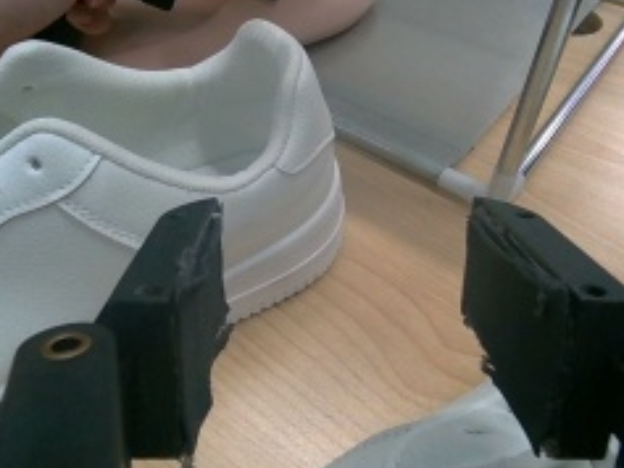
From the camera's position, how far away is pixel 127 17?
0.332 metres

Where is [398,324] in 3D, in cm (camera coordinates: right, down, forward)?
(3.6, 3.8, 24.4)

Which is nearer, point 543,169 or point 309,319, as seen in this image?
point 309,319

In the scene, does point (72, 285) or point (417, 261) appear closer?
point (72, 285)

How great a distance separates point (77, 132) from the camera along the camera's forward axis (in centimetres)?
16.8

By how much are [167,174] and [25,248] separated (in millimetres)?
48

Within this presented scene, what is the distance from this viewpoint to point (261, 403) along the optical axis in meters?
0.221

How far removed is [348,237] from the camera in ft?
0.900

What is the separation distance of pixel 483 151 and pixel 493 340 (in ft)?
0.770

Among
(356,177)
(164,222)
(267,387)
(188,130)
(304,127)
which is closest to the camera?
(164,222)

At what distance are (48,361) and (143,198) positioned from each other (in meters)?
0.120

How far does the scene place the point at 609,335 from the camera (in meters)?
0.073

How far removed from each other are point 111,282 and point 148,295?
121 millimetres

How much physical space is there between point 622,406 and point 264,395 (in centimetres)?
16.5

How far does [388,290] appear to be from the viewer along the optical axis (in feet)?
0.838

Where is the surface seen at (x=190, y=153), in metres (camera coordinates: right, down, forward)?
(-0.054, -0.036, 0.253)

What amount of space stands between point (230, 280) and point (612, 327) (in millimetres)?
161

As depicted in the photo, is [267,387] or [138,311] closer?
[138,311]

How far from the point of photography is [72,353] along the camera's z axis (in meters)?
0.065

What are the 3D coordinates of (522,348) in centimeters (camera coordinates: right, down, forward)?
(3.0, 1.7, 8.4)

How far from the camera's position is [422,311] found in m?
0.248

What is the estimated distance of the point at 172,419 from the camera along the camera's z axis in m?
0.075

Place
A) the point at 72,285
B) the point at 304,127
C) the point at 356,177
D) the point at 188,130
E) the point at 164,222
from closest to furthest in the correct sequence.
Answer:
1. the point at 164,222
2. the point at 72,285
3. the point at 304,127
4. the point at 188,130
5. the point at 356,177
